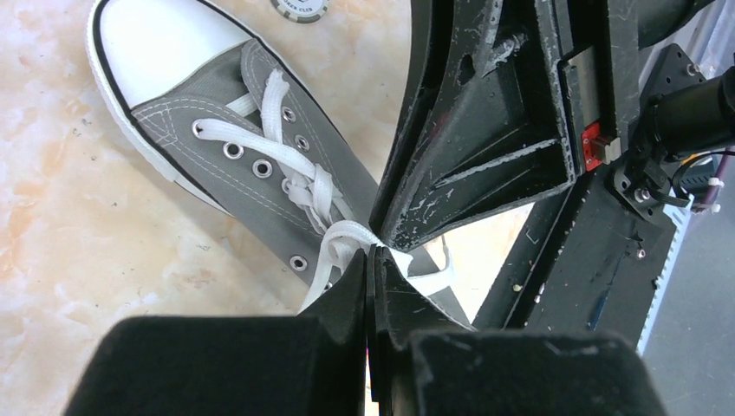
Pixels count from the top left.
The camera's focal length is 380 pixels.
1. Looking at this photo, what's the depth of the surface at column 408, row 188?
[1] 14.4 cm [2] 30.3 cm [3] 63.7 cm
1
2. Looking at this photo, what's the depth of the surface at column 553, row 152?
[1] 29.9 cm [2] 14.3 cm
2
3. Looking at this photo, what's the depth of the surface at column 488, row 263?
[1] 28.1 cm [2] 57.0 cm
1
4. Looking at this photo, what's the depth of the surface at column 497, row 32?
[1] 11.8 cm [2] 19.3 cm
1
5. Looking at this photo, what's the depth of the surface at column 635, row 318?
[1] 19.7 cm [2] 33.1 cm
2
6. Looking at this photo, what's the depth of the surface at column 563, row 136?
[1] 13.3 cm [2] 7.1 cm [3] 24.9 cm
1
